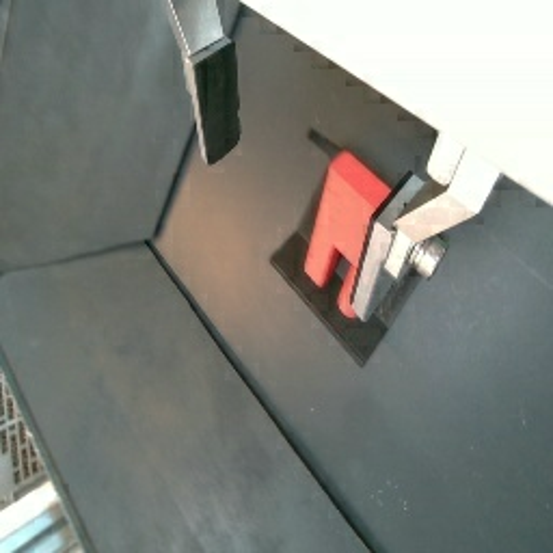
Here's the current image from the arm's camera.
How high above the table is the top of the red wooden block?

~8.4 centimetres

